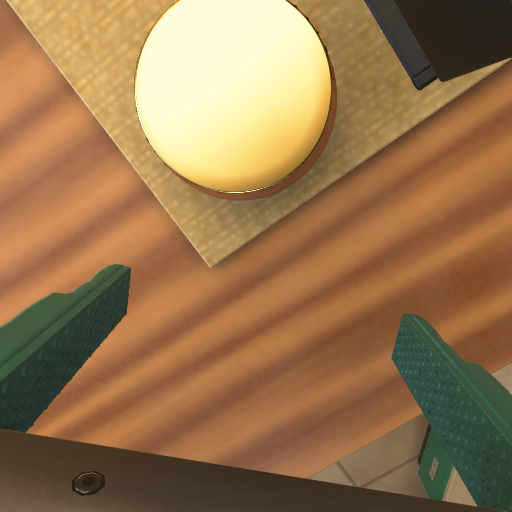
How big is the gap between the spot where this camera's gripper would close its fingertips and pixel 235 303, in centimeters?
8.8

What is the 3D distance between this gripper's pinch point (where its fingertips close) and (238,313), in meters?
0.090

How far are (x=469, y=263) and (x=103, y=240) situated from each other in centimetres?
23.9

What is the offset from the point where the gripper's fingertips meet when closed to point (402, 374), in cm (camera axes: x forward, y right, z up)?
(-1.4, 6.1, -2.5)

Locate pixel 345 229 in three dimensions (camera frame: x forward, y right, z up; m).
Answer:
(0.278, 0.057, 0.017)

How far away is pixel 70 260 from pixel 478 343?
0.280m

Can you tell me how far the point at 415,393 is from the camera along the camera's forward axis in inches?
6.93

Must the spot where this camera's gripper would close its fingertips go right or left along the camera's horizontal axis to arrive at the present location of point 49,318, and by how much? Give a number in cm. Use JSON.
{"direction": "left", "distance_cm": 6.9}

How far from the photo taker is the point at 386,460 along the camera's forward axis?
1.200 metres

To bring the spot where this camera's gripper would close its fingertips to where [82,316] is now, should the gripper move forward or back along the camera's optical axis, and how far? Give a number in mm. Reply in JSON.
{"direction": "back", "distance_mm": 57}

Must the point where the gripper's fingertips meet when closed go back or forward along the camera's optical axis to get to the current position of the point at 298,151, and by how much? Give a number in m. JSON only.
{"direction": "back", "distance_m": 0.036}

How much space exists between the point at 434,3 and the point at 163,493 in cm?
19.5

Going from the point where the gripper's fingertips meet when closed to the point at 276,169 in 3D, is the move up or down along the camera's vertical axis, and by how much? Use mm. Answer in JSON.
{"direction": "up", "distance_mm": 62}

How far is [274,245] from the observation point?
0.925 feet

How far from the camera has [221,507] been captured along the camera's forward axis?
0.065m

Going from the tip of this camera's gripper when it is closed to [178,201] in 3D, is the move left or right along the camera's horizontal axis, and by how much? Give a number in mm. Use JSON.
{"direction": "left", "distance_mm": 51}

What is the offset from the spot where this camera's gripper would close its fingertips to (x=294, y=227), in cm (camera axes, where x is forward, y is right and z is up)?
(7.2, 2.1, 4.6)

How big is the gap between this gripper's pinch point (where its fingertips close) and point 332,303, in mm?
97

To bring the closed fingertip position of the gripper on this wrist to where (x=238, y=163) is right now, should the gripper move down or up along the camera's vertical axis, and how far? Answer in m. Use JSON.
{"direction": "up", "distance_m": 0.064}

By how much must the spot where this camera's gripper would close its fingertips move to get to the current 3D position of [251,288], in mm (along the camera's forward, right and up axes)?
(83, -7, 6)
